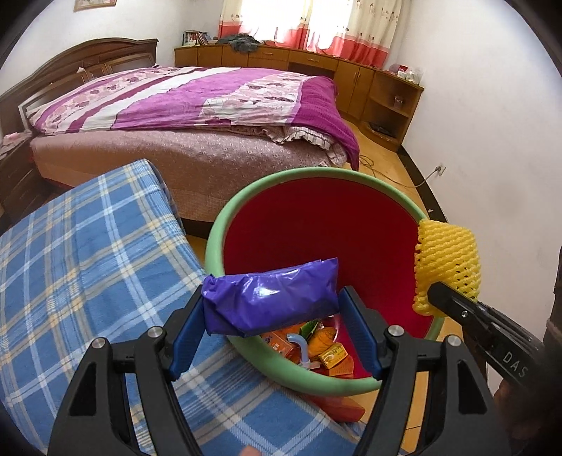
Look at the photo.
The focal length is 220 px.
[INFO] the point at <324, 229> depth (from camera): 0.311 meters
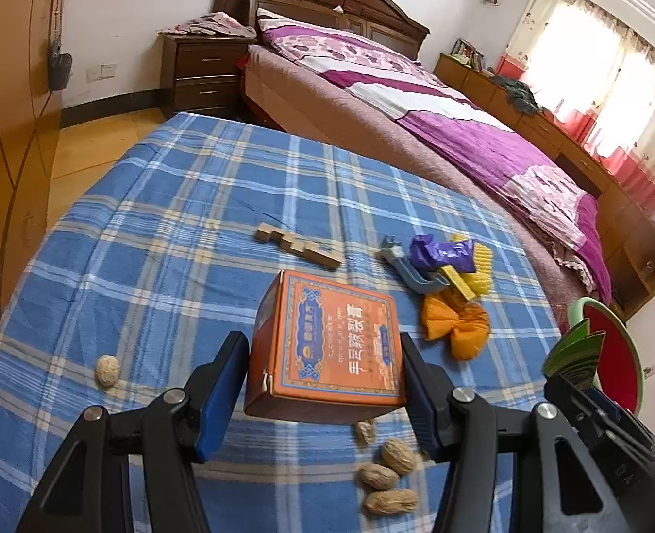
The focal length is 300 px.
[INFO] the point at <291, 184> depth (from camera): 0.317 meters
